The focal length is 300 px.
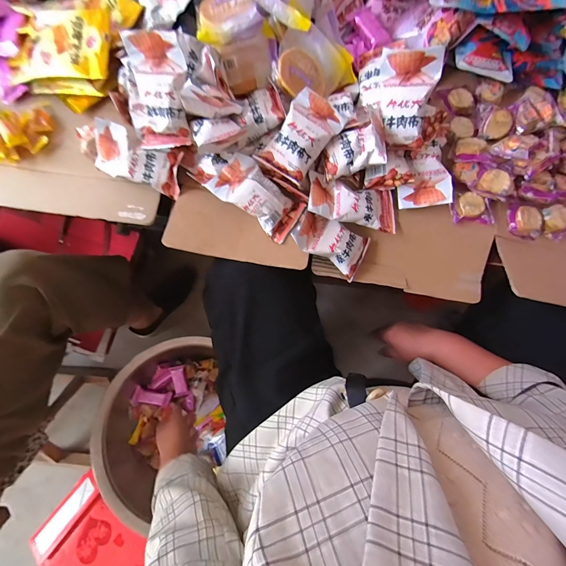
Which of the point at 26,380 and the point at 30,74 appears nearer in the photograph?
the point at 30,74

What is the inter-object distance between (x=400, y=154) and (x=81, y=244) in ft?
2.605

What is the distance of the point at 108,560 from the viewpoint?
68.9cm

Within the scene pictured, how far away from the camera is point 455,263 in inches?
18.81

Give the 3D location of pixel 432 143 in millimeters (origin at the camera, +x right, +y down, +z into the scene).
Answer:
(227, -212, 454)

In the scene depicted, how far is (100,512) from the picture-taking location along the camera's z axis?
0.722 metres

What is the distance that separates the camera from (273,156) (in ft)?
1.372

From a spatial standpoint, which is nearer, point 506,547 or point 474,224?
point 506,547

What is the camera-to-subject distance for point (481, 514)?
8.07 inches

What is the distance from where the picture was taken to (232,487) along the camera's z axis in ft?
1.423

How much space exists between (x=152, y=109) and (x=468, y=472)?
1.794ft

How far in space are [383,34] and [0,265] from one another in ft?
2.254

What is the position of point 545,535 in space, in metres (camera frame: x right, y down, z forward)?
(0.161, 0.155, 0.183)

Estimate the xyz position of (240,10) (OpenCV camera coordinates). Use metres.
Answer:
(-0.062, -0.392, 0.428)

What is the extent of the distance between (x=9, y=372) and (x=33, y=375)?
0.166 ft

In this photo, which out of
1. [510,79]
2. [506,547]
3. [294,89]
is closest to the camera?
[506,547]

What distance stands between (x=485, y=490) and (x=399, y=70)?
47.2 cm

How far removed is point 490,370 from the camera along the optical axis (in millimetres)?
439

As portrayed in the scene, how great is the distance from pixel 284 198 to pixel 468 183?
0.955ft

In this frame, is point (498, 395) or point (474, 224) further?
point (474, 224)

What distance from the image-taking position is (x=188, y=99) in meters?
0.390

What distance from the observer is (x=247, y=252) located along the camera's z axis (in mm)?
449

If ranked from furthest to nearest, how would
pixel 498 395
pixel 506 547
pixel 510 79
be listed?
pixel 510 79, pixel 498 395, pixel 506 547
